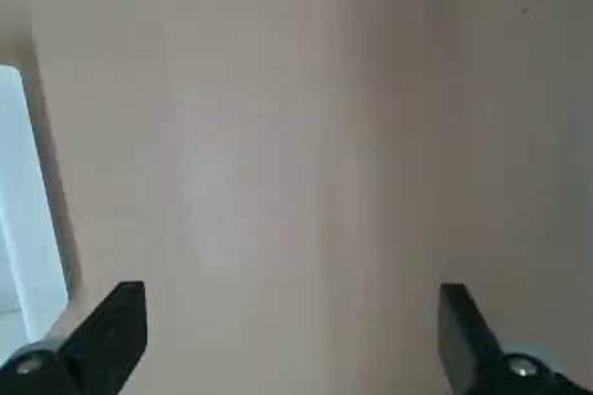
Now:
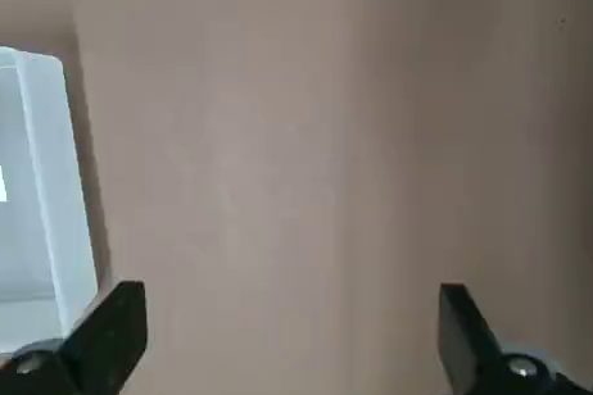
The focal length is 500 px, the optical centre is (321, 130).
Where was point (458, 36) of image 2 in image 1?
[421, 31]
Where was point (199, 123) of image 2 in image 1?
[163, 128]
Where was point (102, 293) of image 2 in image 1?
[76, 301]
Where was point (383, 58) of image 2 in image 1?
[346, 55]
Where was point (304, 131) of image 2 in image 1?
[270, 132]
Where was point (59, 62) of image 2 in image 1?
[16, 71]
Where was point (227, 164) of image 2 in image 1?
[194, 168]
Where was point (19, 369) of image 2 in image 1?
on the gripper
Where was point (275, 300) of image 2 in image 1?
[248, 304]
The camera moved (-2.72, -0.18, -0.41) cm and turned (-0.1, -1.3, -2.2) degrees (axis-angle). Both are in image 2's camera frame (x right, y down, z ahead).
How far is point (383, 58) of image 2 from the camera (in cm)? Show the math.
Match in image 1: (346, 55)
Lens distortion: small
With the camera's turn undone = (346, 55) rotated by (0.1, 1.3, 2.2) degrees = (360, 55)
Parallax in x = 360 - 383 = -23 px
Pixels from centre = 360 - 321 = 39 px
Depth = (focal length * move right - pixels from centre * move ahead) / parallax = (500 * (-2.72) - 39 * (-0.41)) / (-23) = (-1360 - (-15.99)) / (-23) = -1344.01 / (-23) = 58.4 cm
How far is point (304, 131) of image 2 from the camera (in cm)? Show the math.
Match in image 1: (270, 132)
Lens distortion: small
With the camera's turn undone = (270, 132) rotated by (0.1, 1.3, 2.2) degrees = (281, 129)
Parallax in x = 281 - 304 = -23 px
Pixels from centre = 281 - 321 = -40 px
Depth = (focal length * move right - pixels from centre * move ahead) / parallax = (500 * (-2.72) - (-40) * (-0.41)) / (-23) = (-1360 - 16.4) / (-23) = -1376.4 / (-23) = 59.8 cm
